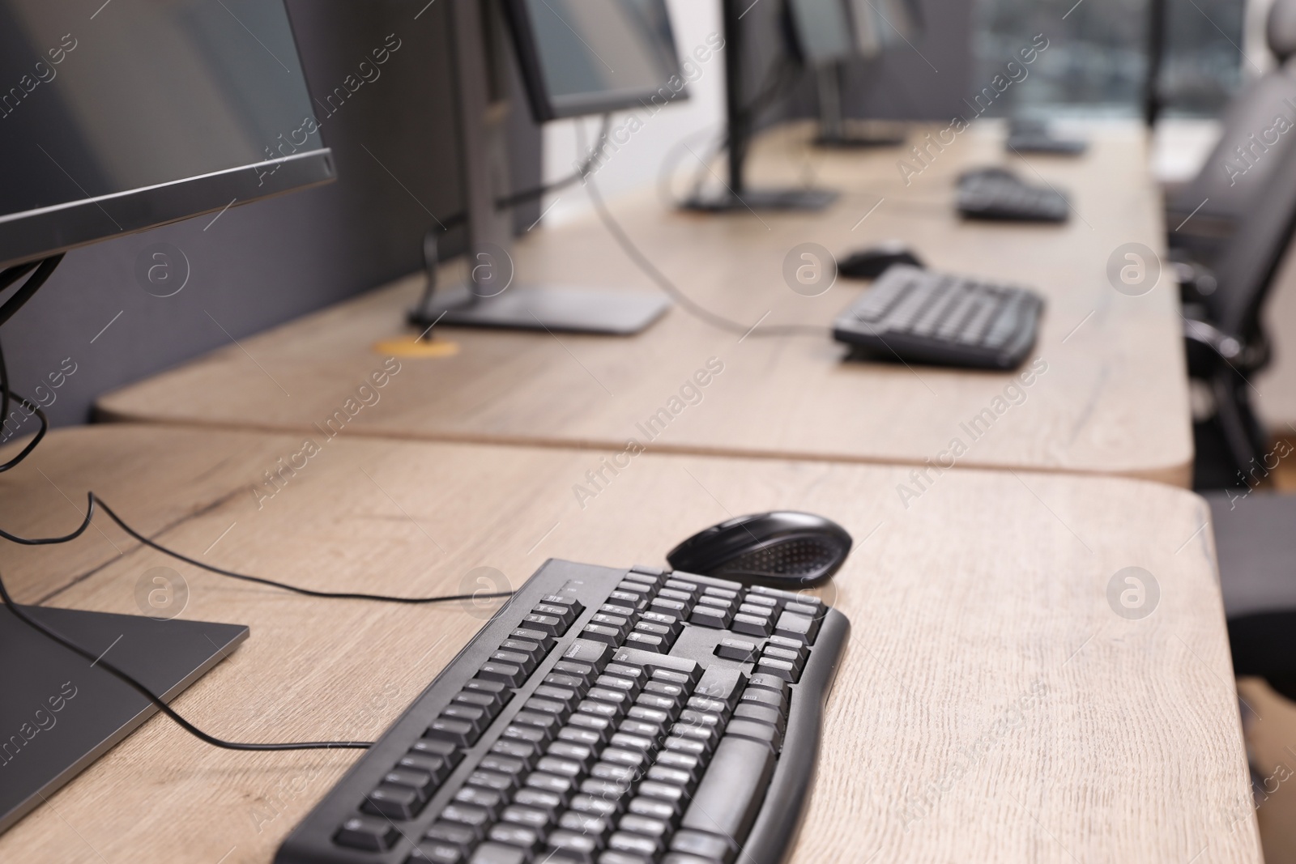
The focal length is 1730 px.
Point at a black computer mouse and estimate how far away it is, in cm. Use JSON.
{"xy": [766, 550], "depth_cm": 108.2}
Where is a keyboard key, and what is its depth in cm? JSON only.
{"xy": [731, 789], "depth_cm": 88.3}
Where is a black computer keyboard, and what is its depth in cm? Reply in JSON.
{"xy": [941, 319], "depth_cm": 155.6}
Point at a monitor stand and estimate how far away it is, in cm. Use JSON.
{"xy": [529, 302], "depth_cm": 172.5}
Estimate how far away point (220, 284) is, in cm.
159.6
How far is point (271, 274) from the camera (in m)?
1.677
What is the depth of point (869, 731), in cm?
95.4
